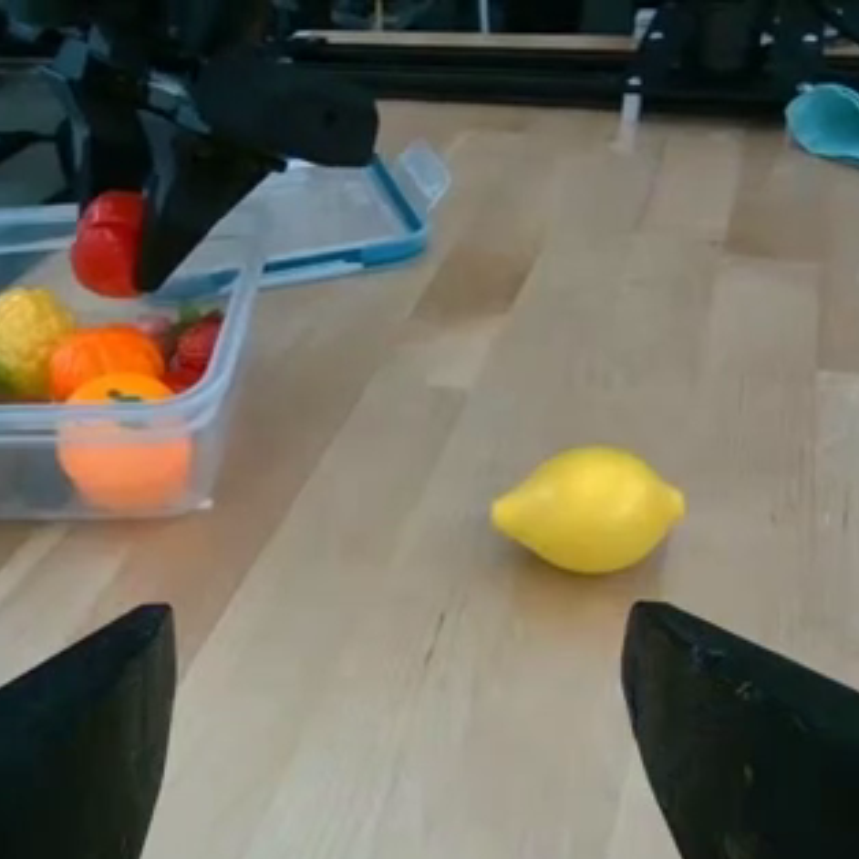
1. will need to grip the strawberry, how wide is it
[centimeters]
2.8 centimetres
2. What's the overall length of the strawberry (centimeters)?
4.2 centimetres
